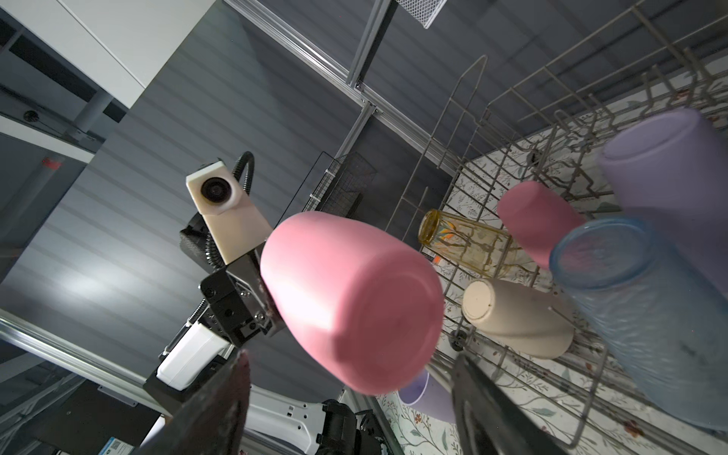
Q: If the tall translucent blue cup at x=653, y=307 is towed to the right on screen, is it being pulled toward the beige cup at x=506, y=308?
A: no
Q: In a mirrored, selfie-style preview of this shot, which way from the tall translucent blue cup at x=653, y=307 is the beige cup at x=506, y=308: right or left?
A: right
Q: Placing a thin print of this photo face up on a lightbox and looking down, which side would the dish rack at x=577, y=394 appear on: right or left?
A: right
Q: The dish rack at x=577, y=394 should sit in the middle of the final image. Adding canvas is not allowed, only trimming: which side, right or left?
A: left
Q: Moving the pink cup at x=537, y=215 and the tall translucent blue cup at x=653, y=307 only sideways so that one eclipses the other as seen from the camera, which gets eclipsed, the pink cup at x=537, y=215 or the tall translucent blue cup at x=653, y=307?
A: the pink cup
